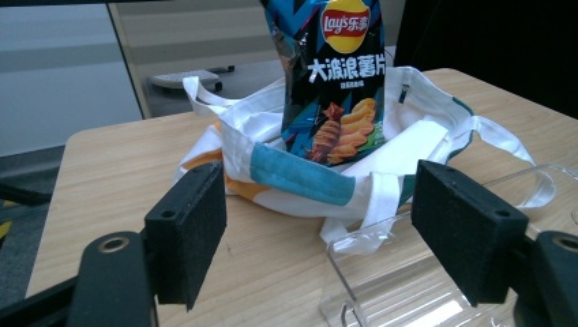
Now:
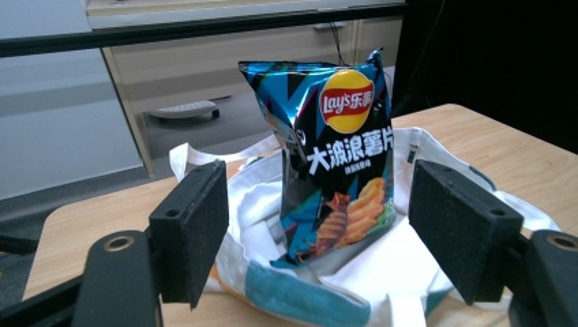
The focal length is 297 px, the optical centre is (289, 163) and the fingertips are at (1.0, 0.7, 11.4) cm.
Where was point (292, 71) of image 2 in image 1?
out of view
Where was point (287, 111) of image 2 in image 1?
[291, 24]
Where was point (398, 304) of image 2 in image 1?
[379, 177]
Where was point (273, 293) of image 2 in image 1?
[274, 169]
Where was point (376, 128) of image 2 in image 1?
[371, 53]
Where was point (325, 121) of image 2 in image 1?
[325, 39]
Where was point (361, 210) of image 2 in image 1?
[353, 124]
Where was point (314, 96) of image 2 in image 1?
[316, 13]
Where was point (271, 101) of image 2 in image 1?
[279, 15]
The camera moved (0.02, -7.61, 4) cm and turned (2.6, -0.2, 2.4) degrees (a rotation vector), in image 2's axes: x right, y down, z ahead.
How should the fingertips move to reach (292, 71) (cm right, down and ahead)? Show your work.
Match in image 1: out of view, so can't triangulate
Depth by eye ≈ 25.5 cm
Right of the camera = (x − centre x) × depth ÷ focal length = (292 − 289) × 25.5 ÷ 297 = 0.3 cm
Down from the camera = (y − centre y) × depth ÷ focal length = (71 − 163) × 25.5 ÷ 297 = -7.9 cm
From the fingertips = (right, down, depth) − fingertips = (0.3, -7.9, 25.5) − (1.0, 0.7, 11.4) = (-0.7, -8.6, 14.1) cm
Between the fingers? no
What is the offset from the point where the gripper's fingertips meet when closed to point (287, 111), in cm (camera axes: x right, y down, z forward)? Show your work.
Match in image 1: (291, 24)
Lens distortion: small
With the camera's turn undone = (291, 24) rotated by (-2.6, 0.2, -2.4) degrees = (287, 40)
Shift in y = 40 − 111 = -71 px
Pixels from centre = 40 − 163 = -123 px
Depth = (focal length × move down − pixels from centre × move ahead) ÷ shift = (297 × (-7.61) − (-123) × 4) ÷ (-71) = (-2260.17 − (-492)) ÷ (-71) = -1768.17 ÷ (-71) = 24.9 cm
Right of the camera = (x − centre x) × depth ÷ focal length = (287 − 289) × 24.9 ÷ 297 = -0.2 cm
Down from the camera = (y − centre y) × depth ÷ focal length = (111 − 163) × 24.9 ÷ 297 = -4.4 cm
From the fingertips = (right, down, depth) − fingertips = (-0.2, -4.4, 24.9) − (1.0, 0.7, 11.4) = (-1.2, -5.1, 13.5) cm
Between the fingers? no
